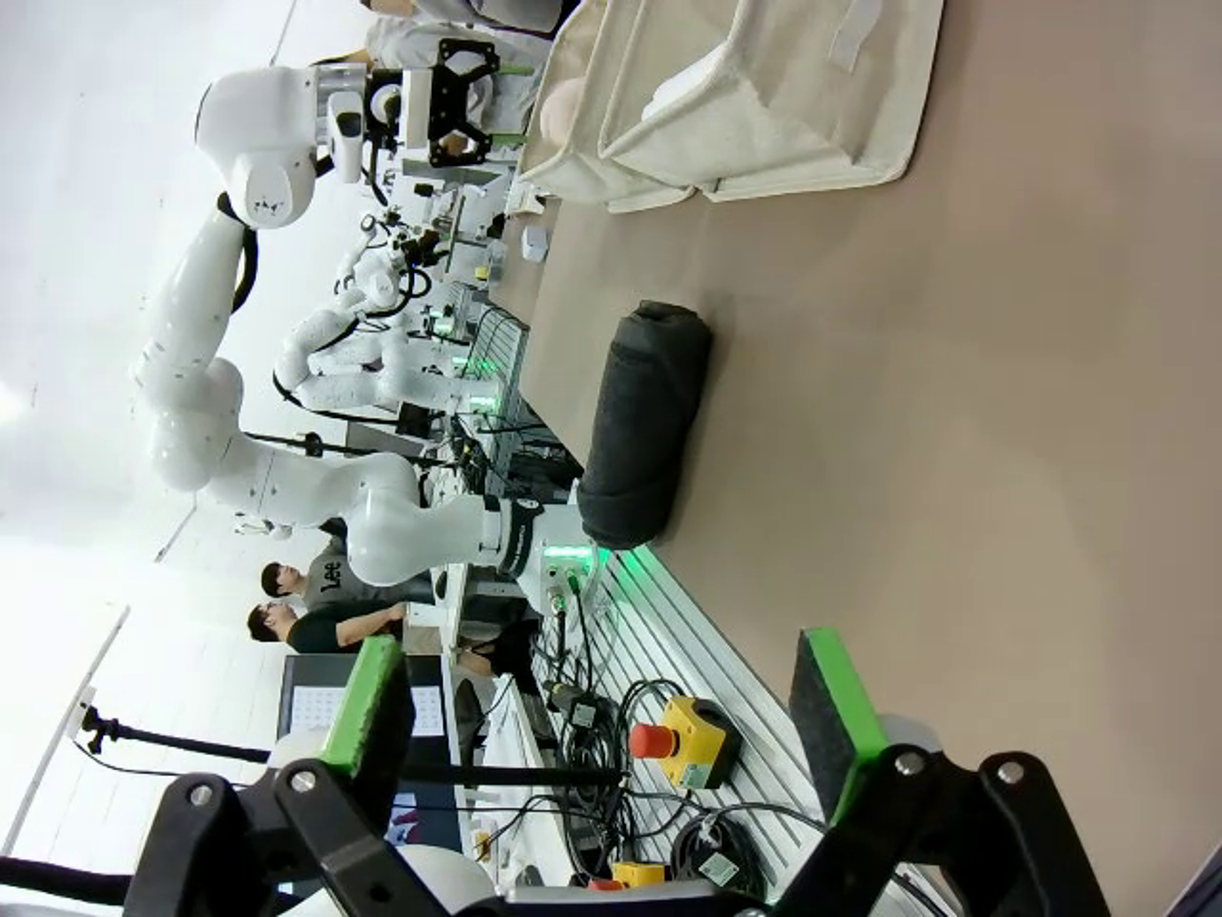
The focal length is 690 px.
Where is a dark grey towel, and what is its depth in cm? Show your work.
Location: (655, 367)
Opposite edges: (614, 549), (669, 307)
Span in the image = √((669 − 614)² + (549 − 307)²) = 248 px
Real span ≈ 20.7 cm
Depth = focal length × real span ÷ span in the image = 690 × 20.7 ÷ 248 = 57.6 cm
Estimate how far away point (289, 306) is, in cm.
474.7
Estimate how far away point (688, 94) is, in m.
0.351
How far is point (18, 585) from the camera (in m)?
3.197
